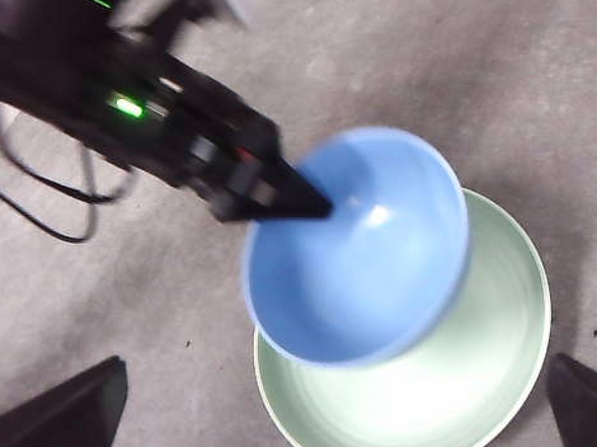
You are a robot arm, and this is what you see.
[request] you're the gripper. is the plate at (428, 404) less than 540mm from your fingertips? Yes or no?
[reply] Yes
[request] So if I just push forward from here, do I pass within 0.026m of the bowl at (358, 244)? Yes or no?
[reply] No
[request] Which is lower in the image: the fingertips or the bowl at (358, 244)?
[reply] The fingertips
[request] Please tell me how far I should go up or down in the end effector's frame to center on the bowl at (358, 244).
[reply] Down by 6.2cm
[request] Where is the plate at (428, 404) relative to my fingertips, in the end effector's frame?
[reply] Right by 5.6cm / down by 15.1cm / forward by 18.5cm
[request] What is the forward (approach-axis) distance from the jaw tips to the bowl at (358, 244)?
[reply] About 22.7cm
